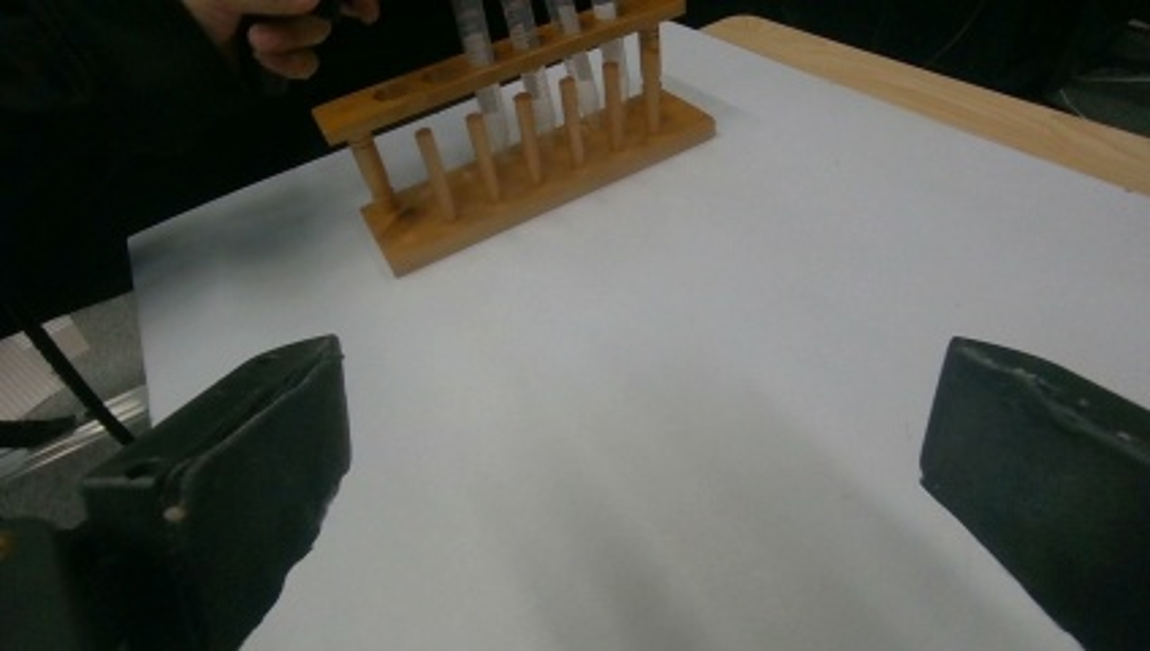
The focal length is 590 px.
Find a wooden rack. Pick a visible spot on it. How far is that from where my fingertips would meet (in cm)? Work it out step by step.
Where the fingertips would meet: pixel (620, 359), depth ≈ 11.2 cm
Wooden rack: pixel (481, 196), depth ≈ 37.5 cm
Ahead = object depth − fingertip depth = 37.5 − 11.2 = 26.3 cm
Right of the fingertips ≈ -6.8 cm
Down from the fingertips ≈ -8.8 cm
Straight-line distance = √(ahead² + right² + down²) = √(26.3² + (-6.8)² + (-8.8)²) = 28.6 cm
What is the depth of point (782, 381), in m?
0.267
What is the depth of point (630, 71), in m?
0.509
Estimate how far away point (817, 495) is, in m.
0.228
